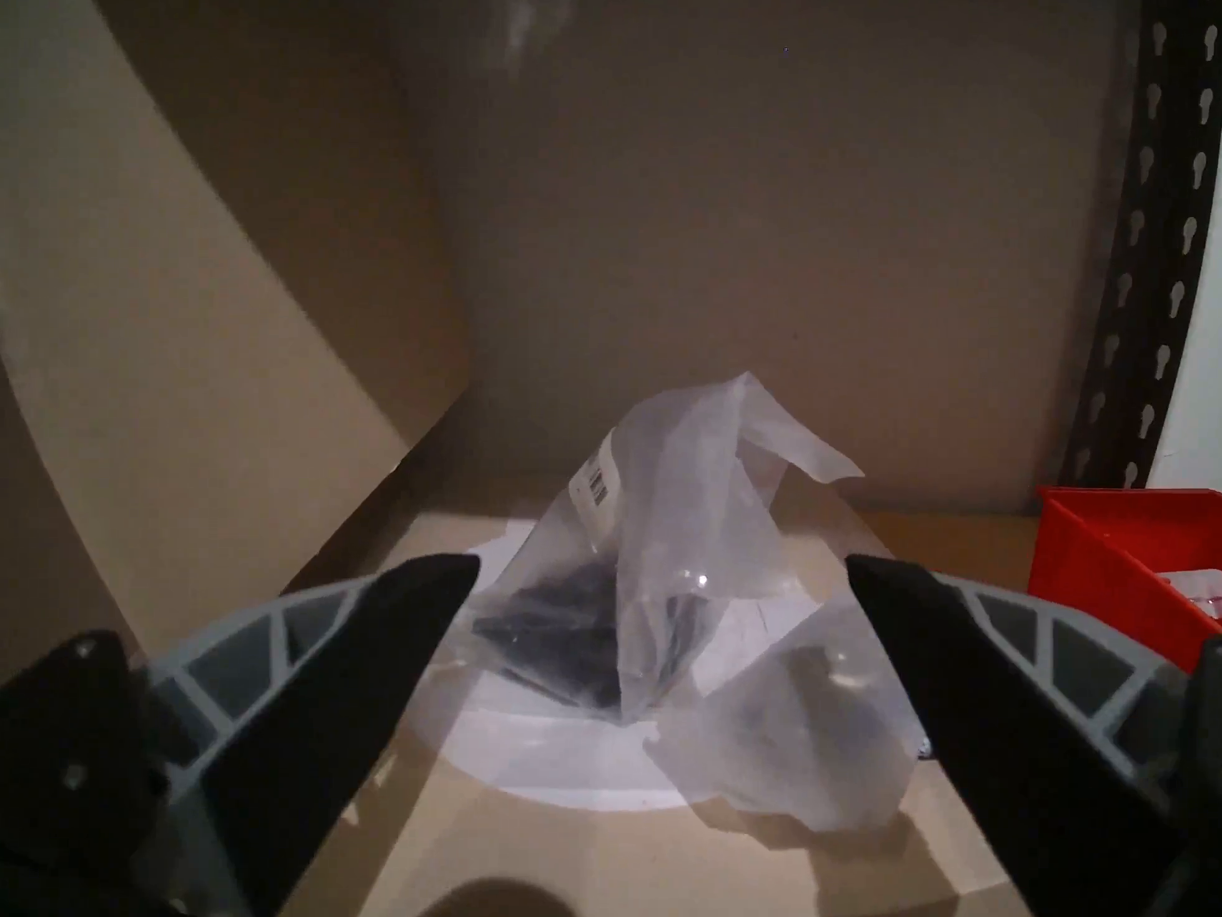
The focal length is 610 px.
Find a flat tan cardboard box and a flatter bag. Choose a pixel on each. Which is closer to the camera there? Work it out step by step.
Flat tan cardboard box: at (563, 887), depth ≈ 10.4 cm
Flatter bag: at (788, 739), depth ≈ 12.9 cm
Comparison: 10.4 < 12.9
Closer to the camera: flat tan cardboard box
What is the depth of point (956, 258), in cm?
34.7
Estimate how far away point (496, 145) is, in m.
0.323
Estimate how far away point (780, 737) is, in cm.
12.9
